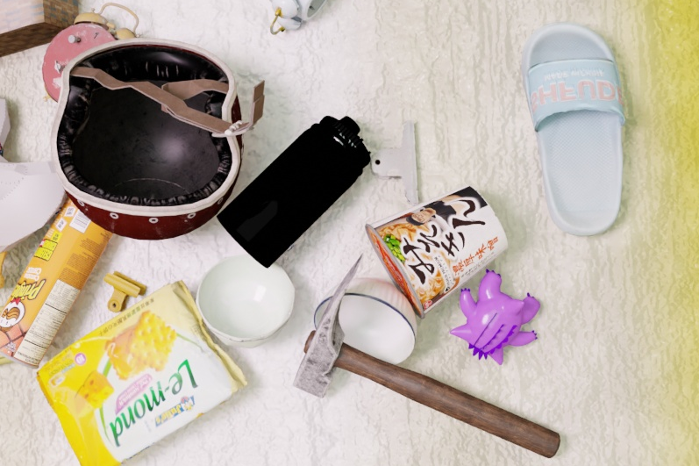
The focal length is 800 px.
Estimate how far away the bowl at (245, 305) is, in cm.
96.7
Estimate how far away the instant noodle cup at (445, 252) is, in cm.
90.7
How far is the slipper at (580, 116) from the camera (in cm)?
89.8
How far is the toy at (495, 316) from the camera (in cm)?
90.7
